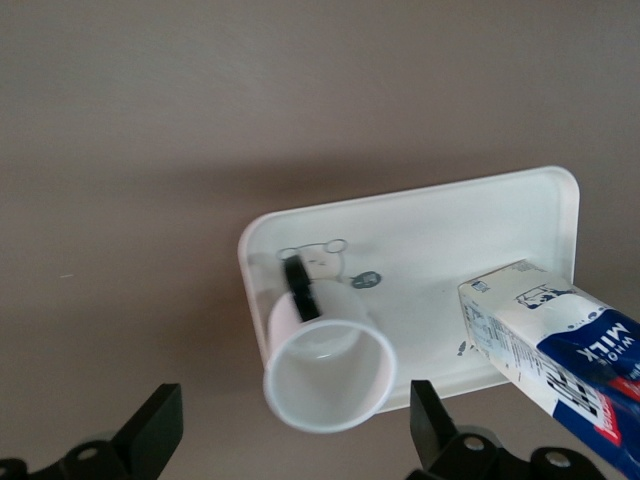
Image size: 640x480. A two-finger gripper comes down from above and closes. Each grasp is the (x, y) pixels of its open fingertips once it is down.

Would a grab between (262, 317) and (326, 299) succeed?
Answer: No

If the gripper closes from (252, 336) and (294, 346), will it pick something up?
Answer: Yes

